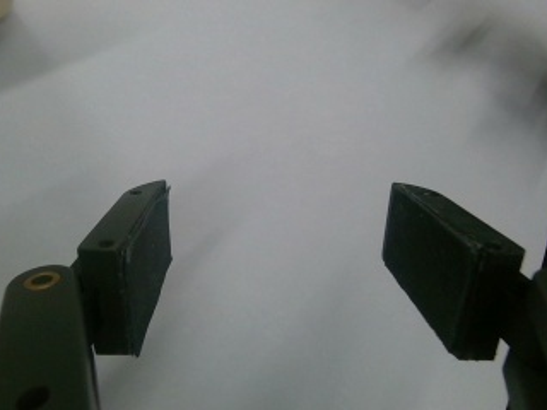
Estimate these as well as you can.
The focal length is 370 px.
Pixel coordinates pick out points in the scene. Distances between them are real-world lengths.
Please compute the straight-line distance between point (x=370, y=26) and point (x=443, y=158). 117 mm or so.
Compute the depth of point (x=197, y=181) in camera coordinates. Looks like 171 mm.
Based on this photo, what's the distance between point (x=149, y=67) and point (x=380, y=169)? 144 mm or so.
how far away is point (x=493, y=246) from the camera in this shot I'd say 75 mm.
What's the length of the vector from point (x=375, y=127) to point (x=197, y=181)? Looks like 130 mm.
